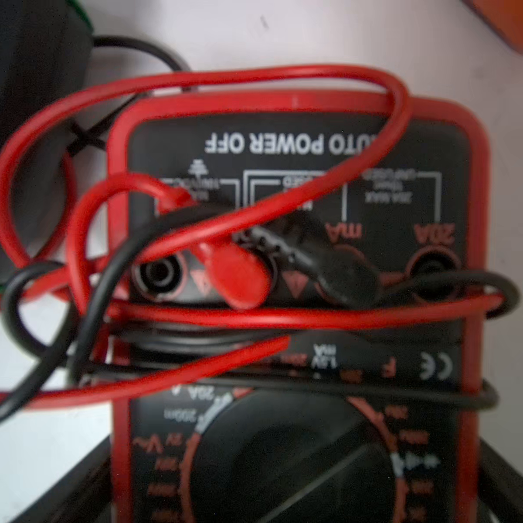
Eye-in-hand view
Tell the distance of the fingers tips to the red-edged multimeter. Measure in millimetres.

45 mm

